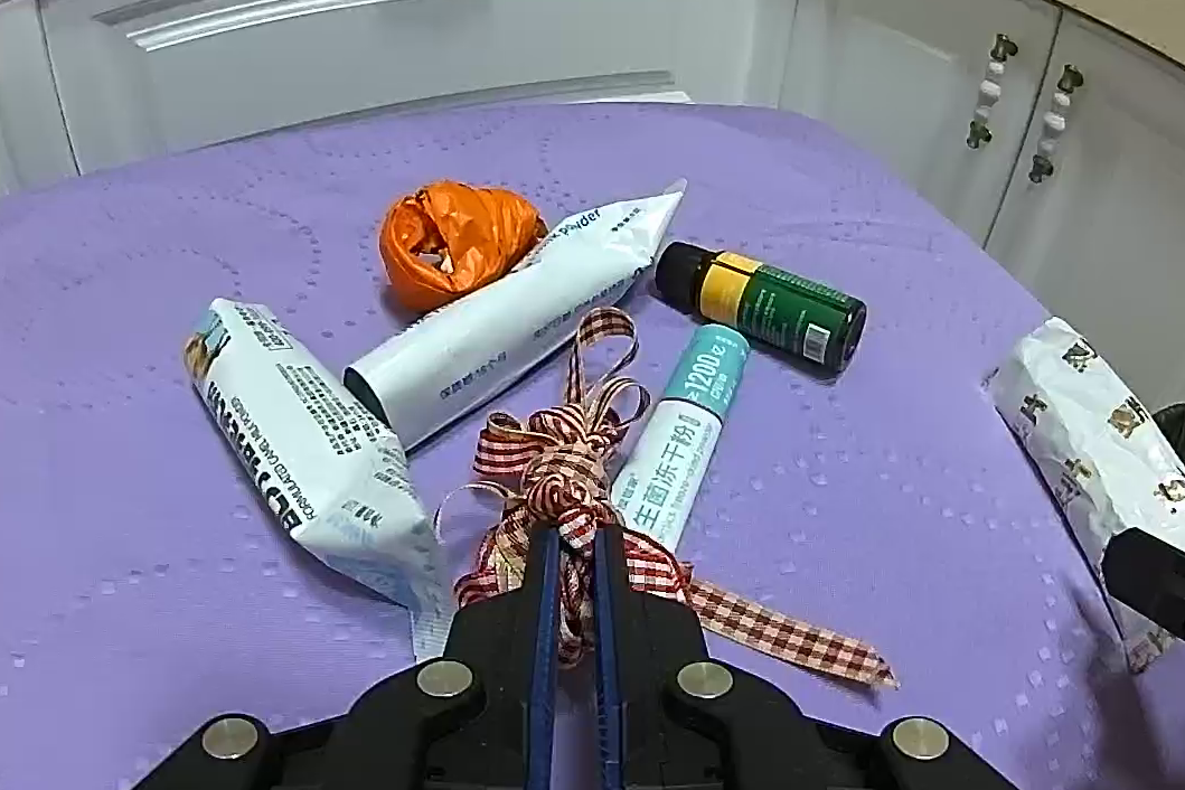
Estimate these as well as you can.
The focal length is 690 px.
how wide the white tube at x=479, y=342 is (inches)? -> 1
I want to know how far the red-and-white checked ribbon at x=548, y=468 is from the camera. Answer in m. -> 0.14
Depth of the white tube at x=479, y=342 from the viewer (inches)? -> 7
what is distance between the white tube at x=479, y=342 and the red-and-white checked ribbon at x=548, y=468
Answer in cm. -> 5
